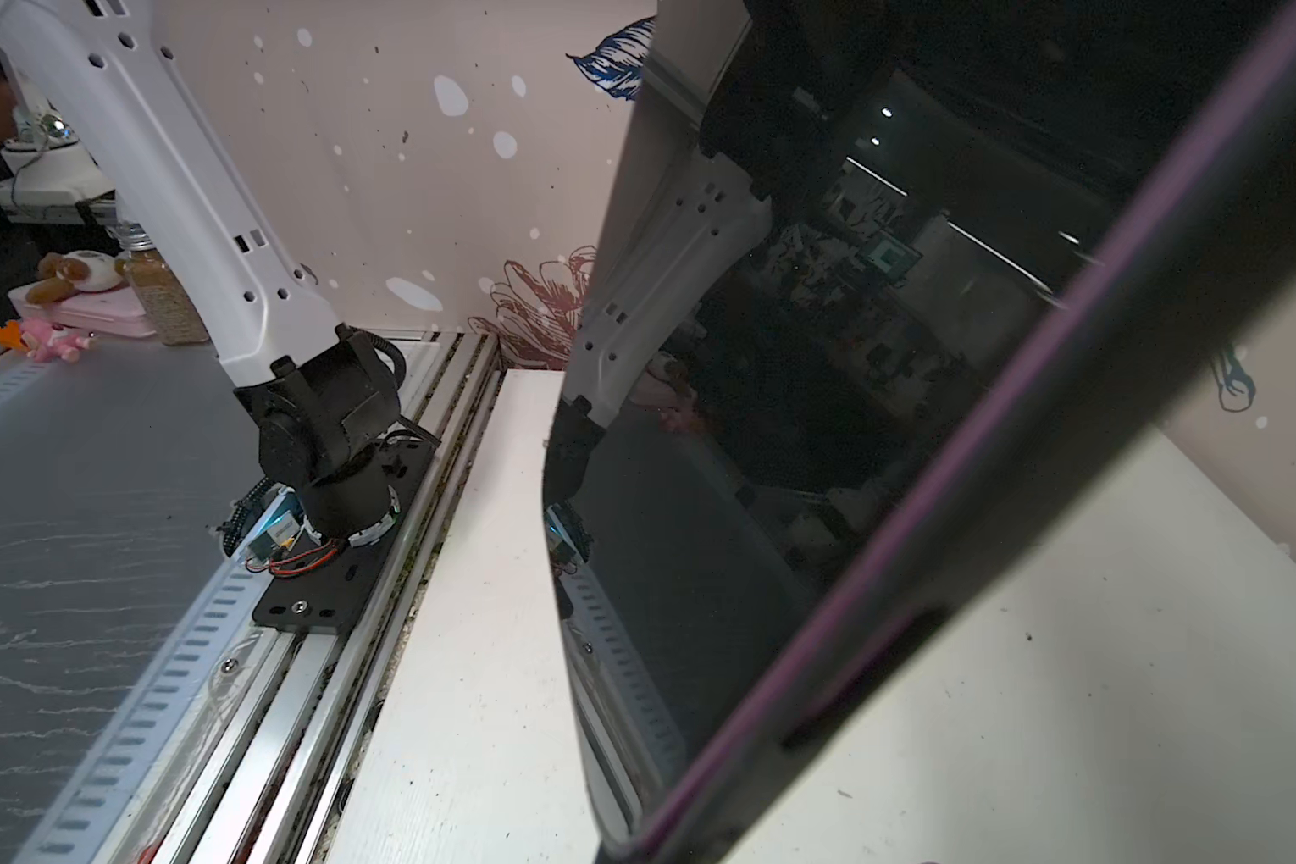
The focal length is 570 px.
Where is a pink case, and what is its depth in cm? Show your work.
Location: (111, 312)
Opposite edges: (15, 309), (144, 311)
Apparent size = √((144 - 15)² + (311 - 309)²) = 129 px
True size ≈ 14.7 cm
Distance = focal length · true size / apparent size = 570 · 14.7 / 129 = 65.0 cm
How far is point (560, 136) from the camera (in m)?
0.575
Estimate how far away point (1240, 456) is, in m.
0.533
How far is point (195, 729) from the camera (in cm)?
35.2
